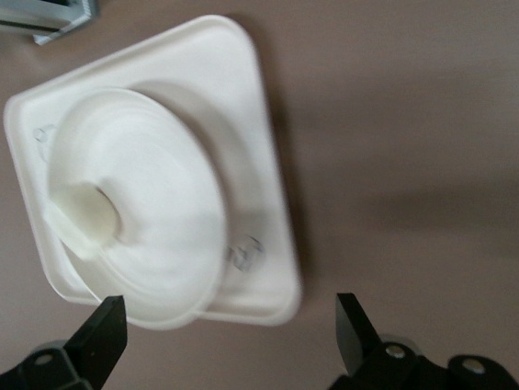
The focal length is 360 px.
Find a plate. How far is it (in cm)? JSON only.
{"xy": [156, 179], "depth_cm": 30.3}
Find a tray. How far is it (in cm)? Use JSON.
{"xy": [253, 114], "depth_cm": 25.2}
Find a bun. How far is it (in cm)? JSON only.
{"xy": [87, 217], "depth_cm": 30.6}
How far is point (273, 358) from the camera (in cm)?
28.9
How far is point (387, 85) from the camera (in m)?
0.210
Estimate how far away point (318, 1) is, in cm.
22.0
